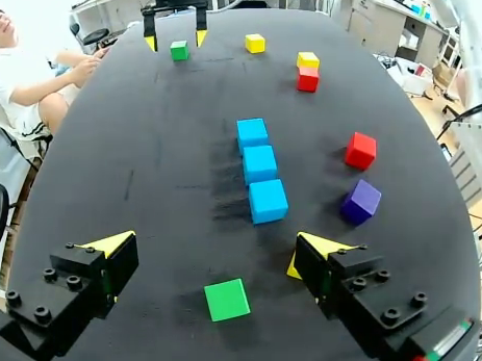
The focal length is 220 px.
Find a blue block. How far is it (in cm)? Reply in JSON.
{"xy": [269, 202], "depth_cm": 18.7}
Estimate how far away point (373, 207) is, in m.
0.17
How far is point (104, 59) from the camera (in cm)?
47.4
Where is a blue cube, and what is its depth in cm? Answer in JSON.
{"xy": [259, 163], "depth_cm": 21.3}
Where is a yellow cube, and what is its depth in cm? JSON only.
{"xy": [254, 42], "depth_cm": 38.4}
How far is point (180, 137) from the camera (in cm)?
28.2
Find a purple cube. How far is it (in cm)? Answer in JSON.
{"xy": [361, 203], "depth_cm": 17.3}
